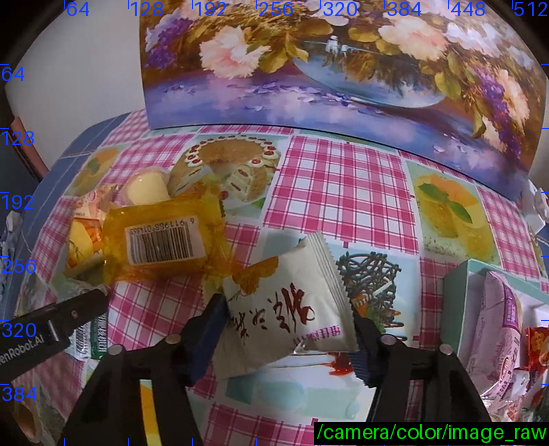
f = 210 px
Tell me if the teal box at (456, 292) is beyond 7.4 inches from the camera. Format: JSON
{"estimate": false}

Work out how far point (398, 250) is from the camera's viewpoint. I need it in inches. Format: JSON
{"estimate_in": 5.4}

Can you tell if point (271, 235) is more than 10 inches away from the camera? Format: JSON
{"estimate": false}

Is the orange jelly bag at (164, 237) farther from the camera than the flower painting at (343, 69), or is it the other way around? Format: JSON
{"estimate": "flower painting"}

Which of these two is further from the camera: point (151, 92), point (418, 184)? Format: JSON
{"estimate": "point (151, 92)"}

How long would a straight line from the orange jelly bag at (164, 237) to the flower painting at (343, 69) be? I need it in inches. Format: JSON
{"estimate_in": 8.7}

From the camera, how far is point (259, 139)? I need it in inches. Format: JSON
{"estimate_in": 8.1}

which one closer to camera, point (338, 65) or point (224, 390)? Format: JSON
{"estimate": "point (224, 390)"}

